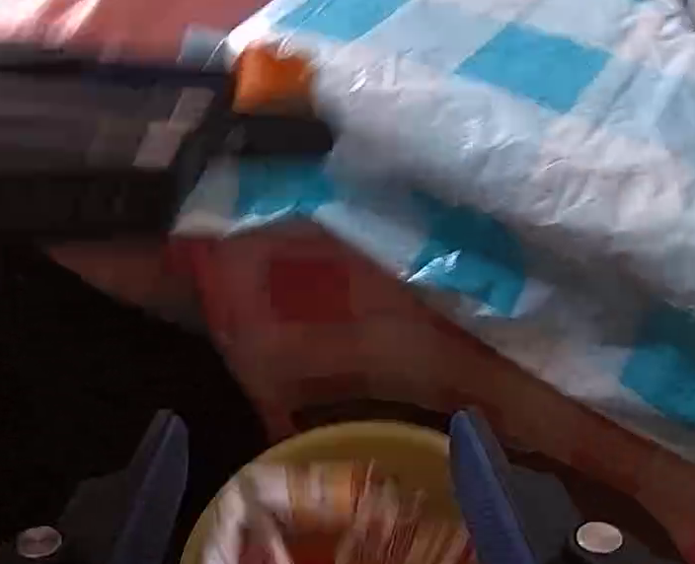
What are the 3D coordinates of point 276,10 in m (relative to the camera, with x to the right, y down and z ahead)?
(-0.038, -0.151, 0.312)

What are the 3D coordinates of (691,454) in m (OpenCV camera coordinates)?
(0.146, 0.072, 0.220)

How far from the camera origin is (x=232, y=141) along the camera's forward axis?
13.8cm

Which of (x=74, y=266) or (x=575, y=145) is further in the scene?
(x=74, y=266)

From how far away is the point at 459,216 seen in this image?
0.255 metres

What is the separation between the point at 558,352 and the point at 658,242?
0.271 feet

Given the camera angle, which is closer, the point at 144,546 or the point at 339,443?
the point at 144,546

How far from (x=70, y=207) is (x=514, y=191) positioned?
16.9cm

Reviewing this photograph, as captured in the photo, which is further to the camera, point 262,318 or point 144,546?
point 262,318

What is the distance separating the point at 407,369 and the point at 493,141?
25.6 centimetres

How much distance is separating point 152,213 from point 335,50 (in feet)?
0.666

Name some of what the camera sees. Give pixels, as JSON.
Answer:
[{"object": "red wrapper", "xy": [339, 556]}]

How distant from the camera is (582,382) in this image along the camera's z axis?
0.248 metres

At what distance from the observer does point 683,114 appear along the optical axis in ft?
0.686

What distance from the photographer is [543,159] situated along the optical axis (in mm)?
211

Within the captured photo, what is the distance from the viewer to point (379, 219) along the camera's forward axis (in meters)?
0.291

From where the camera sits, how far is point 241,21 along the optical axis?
341 millimetres

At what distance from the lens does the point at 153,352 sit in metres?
0.371
